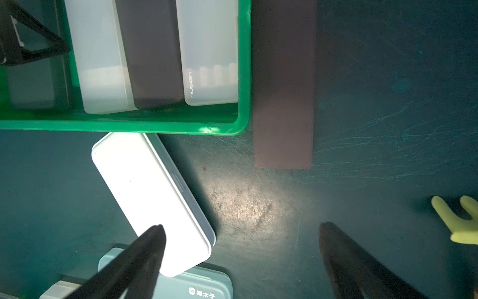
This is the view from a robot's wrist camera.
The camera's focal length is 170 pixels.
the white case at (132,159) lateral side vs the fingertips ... left
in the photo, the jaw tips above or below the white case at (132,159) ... below
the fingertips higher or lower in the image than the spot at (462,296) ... higher
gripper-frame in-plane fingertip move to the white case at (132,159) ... left: 0.142 meters / down: 0.028 meters
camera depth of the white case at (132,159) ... 0.220 meters
